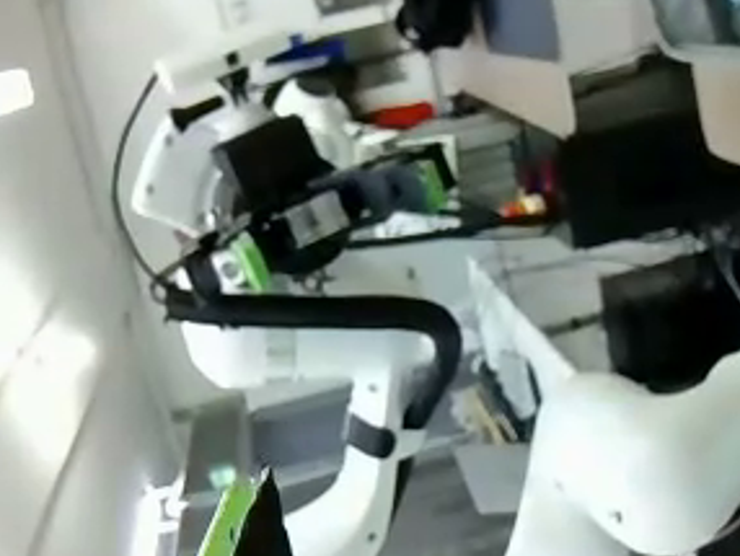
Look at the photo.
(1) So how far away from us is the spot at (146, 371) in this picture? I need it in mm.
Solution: 5447 millimeters.
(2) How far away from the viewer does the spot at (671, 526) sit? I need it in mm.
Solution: 689 millimeters.
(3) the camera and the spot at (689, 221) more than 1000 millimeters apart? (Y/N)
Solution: Y.
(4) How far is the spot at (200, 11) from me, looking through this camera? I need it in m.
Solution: 5.361 meters.
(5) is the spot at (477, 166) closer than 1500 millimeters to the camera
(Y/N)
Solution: N.
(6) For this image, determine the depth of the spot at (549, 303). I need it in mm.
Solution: 3173 millimeters.
